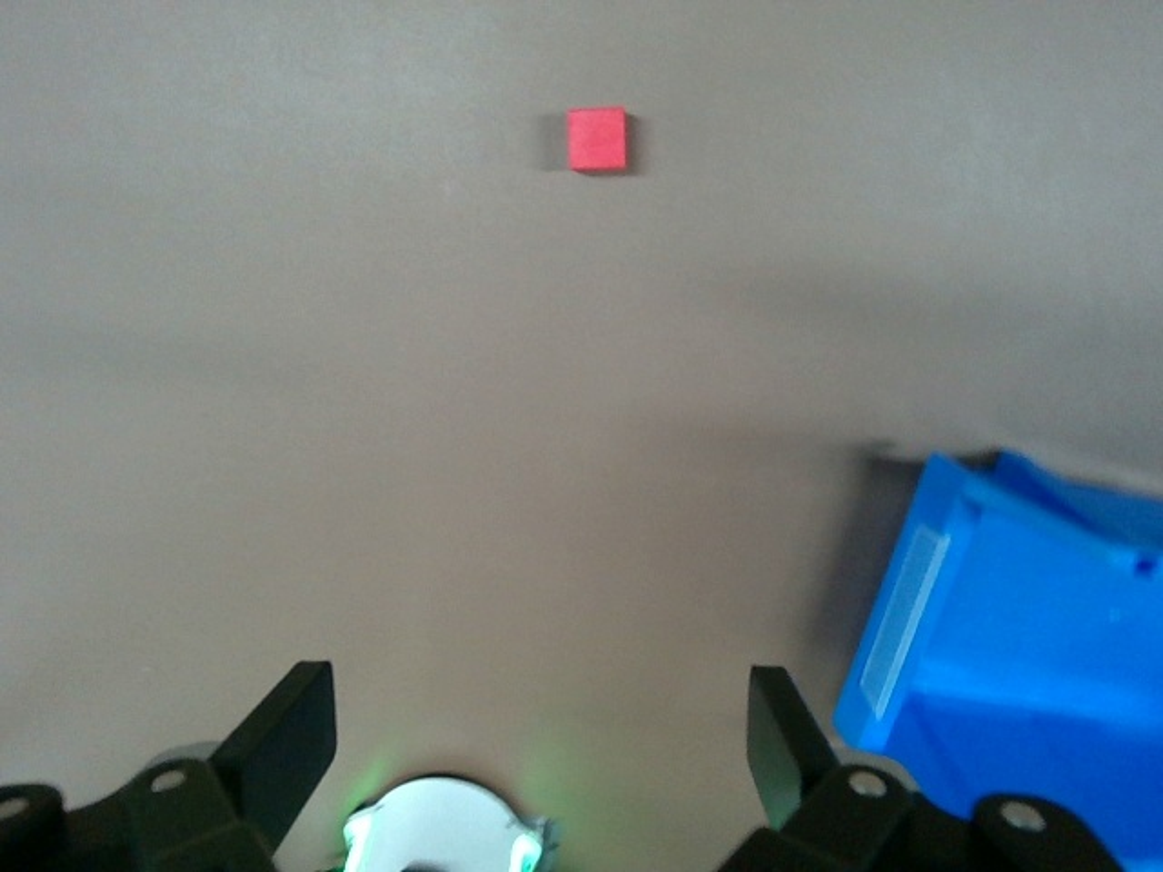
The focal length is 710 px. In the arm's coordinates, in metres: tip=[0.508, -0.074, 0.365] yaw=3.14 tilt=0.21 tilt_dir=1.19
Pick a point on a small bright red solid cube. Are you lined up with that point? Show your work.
Small bright red solid cube: pixel (595, 131)
Where the gripper would land: (610, 392)
Offset right in the picture: about -0.005 m
Offset up in the picture: about 0.169 m
Picture right, in the arm's axes = (cos(yaw), sin(yaw)) = (cos(3.14), sin(3.14)) = (-1.000, 0.002)
Picture up, in the arm's axes = (-sin(yaw), cos(yaw)) = (-0.002, -1.000)
Move = offset right * picture right + offset up * picture up = -0.005 * (-1.000, 0.002) + 0.169 * (-0.002, -1.000) = (0.005, -0.169) m
New position = tip + move = (0.508, -0.074) + (0.005, -0.169) = (0.513, -0.243) m
Length of the move = sqrt(0.005^2 + (-0.169)^2) = 0.169 m
Lined up (within 0.02 m)? 0.169 >= 0.02, so no
